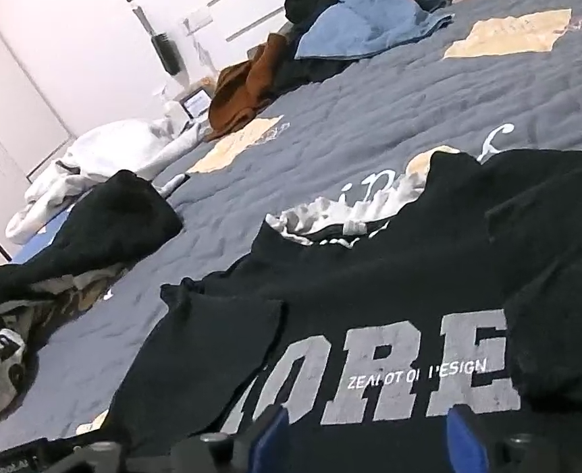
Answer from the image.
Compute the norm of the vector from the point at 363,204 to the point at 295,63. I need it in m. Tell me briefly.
Somewhere around 0.719 metres.
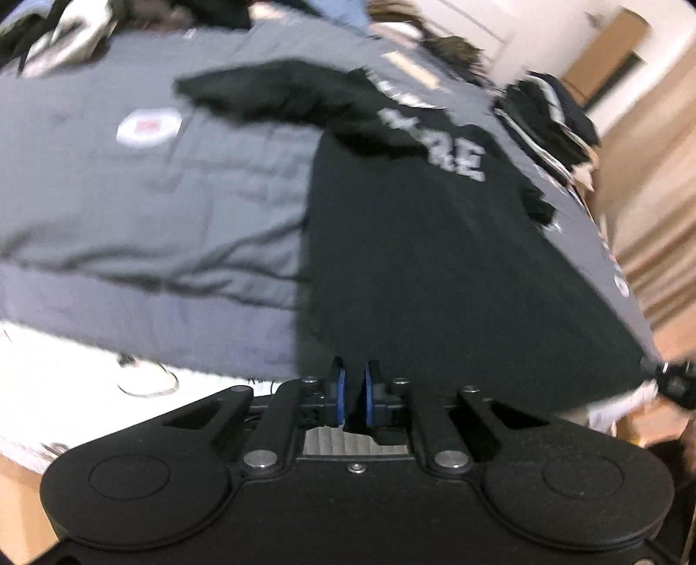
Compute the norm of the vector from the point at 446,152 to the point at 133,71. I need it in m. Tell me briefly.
Somewhere around 0.482 metres.
